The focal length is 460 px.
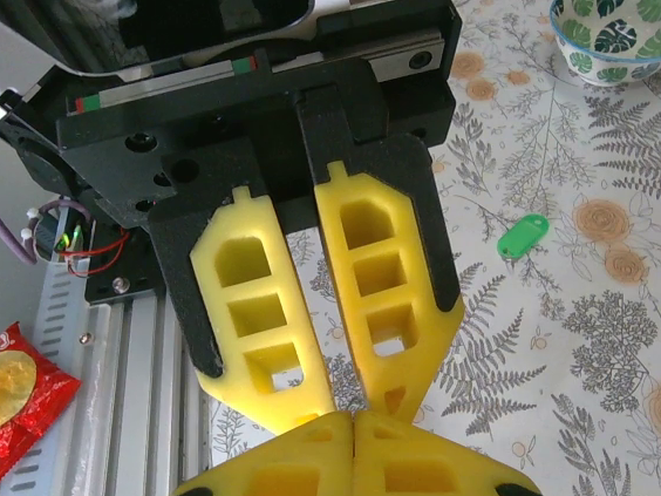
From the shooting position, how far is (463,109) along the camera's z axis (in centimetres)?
43.6

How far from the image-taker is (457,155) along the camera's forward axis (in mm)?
409

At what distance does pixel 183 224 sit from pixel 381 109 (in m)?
0.051

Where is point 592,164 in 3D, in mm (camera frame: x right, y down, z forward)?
(221, -70, 378)

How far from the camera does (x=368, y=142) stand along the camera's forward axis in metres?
0.103

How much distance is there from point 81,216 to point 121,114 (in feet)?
1.320

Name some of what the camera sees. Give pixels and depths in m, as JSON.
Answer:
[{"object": "keys", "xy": [523, 236], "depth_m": 0.351}]

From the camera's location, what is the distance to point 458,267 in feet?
1.156

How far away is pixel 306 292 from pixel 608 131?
0.978ft

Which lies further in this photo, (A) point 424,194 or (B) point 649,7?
(B) point 649,7

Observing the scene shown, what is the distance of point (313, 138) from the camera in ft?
0.336

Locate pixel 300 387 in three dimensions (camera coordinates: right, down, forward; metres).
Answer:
(-0.006, 0.030, 0.097)

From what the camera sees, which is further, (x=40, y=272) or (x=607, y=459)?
(x=40, y=272)

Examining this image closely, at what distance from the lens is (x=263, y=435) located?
1.032 ft

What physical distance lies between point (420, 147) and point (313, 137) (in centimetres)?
2.4

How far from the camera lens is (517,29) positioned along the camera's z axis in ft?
1.576

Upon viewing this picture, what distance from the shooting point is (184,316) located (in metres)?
0.097

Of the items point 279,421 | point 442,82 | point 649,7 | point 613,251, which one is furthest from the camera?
point 649,7
